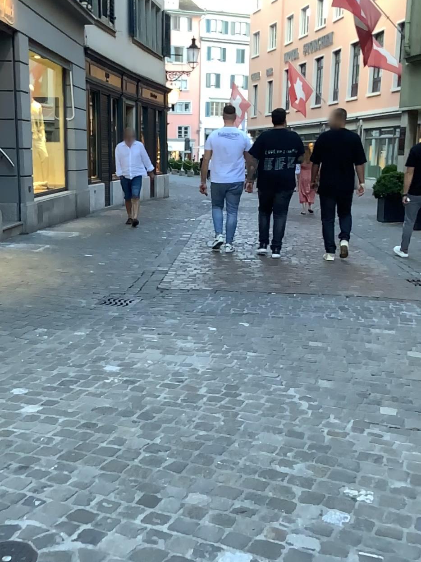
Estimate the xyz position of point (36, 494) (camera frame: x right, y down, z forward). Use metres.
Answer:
(-0.62, 0.76, 2.53)

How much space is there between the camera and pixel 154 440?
10.1 ft

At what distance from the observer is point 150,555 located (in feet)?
7.11

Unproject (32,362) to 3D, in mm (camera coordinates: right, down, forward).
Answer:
(-1033, 475, 4140)

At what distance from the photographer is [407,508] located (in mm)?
2543

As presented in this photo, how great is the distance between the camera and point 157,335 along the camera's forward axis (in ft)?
15.5

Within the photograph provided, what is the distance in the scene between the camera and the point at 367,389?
3831 mm

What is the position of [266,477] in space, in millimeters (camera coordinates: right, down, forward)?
(213, 756, 2746)

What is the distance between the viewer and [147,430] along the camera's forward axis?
318cm

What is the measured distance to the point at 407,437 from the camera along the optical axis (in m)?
3.21

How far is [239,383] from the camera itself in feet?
12.6

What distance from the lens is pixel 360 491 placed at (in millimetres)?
2660
